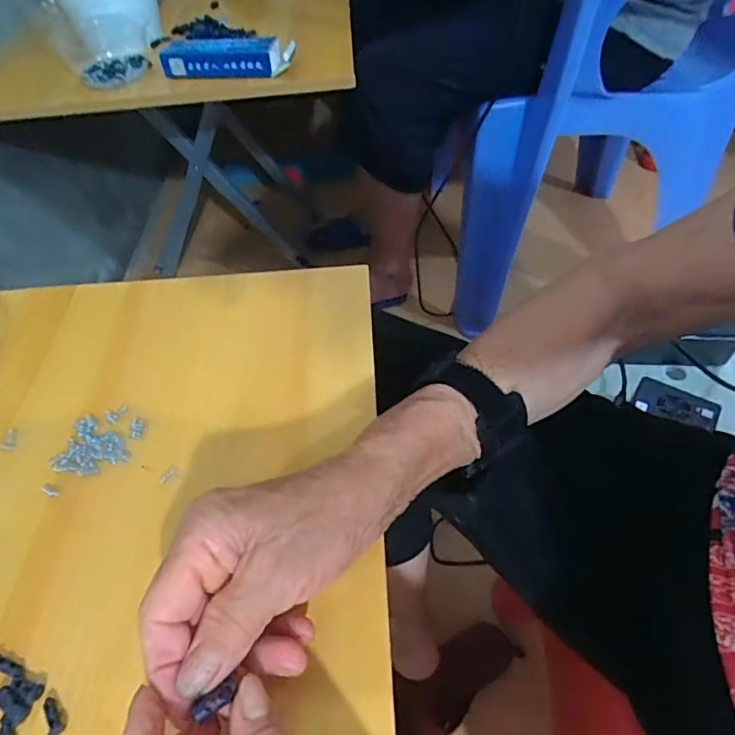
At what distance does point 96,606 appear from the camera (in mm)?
270

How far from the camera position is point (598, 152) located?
1124mm

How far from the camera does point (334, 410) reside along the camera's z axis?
0.340m

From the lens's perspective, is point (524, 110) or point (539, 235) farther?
point (539, 235)

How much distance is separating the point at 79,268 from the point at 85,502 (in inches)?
32.07

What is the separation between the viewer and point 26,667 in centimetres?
24.8

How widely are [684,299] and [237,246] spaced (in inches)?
36.38

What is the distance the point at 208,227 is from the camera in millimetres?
1169

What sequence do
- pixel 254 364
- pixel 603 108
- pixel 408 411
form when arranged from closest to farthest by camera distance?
pixel 408 411 → pixel 254 364 → pixel 603 108

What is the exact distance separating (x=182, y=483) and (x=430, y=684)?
496 millimetres

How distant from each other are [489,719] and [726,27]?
3.041 ft

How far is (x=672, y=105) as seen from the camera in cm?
73.4

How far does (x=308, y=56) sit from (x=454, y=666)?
3.151 ft

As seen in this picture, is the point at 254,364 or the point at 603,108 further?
the point at 603,108

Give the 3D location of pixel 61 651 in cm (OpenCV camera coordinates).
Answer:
(-15.3, 14.2, 25.5)

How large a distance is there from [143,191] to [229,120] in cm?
24.6

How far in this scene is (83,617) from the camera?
0.873ft

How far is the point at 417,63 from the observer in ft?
2.088

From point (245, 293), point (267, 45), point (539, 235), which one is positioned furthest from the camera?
point (539, 235)

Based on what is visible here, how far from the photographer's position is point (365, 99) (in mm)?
732

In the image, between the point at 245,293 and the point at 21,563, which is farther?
the point at 245,293

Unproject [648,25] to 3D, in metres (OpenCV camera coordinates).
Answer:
(0.330, -0.403, 0.619)

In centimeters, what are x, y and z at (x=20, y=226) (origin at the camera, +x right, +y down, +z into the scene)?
(-56.0, -22.8, 80.6)
